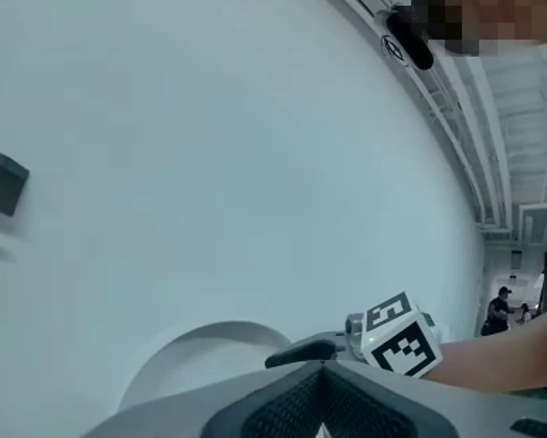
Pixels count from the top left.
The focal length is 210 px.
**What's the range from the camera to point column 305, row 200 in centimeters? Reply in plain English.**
Point column 305, row 200 sits about 69.0cm away.

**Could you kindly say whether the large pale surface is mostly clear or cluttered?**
The surface is mostly clear.

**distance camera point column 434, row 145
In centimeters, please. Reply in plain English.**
Roughly 147.0cm.

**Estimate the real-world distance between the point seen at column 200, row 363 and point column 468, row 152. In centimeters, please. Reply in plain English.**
The distance is about 257.0cm.

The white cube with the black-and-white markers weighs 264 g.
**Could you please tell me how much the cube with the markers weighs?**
It weighs 264 g.

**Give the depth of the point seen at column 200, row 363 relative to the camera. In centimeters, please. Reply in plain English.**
Estimated at 26.1cm.

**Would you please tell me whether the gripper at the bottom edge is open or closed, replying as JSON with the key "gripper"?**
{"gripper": "closed"}

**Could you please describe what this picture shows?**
A wide-angle view from a gripper shows a large pale surface with a round white object near the bottom, a forearm beside a white cube with black-and-white markers, and someone in dark clothing in the background.

